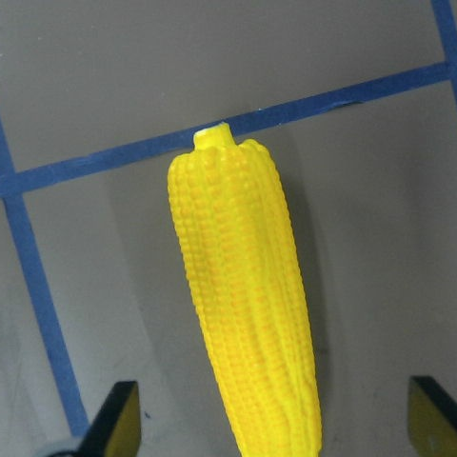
The fingertips would draw even with the corn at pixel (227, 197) after a forward move of 0.025 m.
With respect to the gripper tips, the lateral displacement of the corn is 0.017 m left.
Measured in the wrist cam image, the corn's vertical distance from the end effector's aim line is 0.069 m up.
